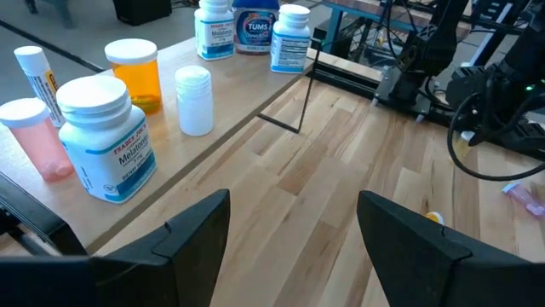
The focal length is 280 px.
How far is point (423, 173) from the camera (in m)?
0.498
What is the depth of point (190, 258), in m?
0.067
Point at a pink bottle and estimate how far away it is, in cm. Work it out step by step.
Pixel: (25, 118)
Opposite edges: (23, 149), (53, 126)
Span in the image = sqrt((53 - 23)^2 + (149 - 126)^2) = 38 px
Real span: about 2.5 cm
Depth = focal length * real span / span in the image = 280 * 2.5 / 38 = 18.4 cm
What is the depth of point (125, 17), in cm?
299.5
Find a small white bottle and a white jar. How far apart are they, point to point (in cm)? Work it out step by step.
Small white bottle: at (290, 28), depth: about 36.6 cm
White jar: at (103, 133), depth: about 17.3 cm
Offset across the image: about 20.2 cm
Depth offset = 36.6 - 17.3 = 19.3 cm
Distance = sqrt(offset across the image^2 + depth offset^2) = sqrt(20.2^2 + 19.3^2) = 27.9 cm
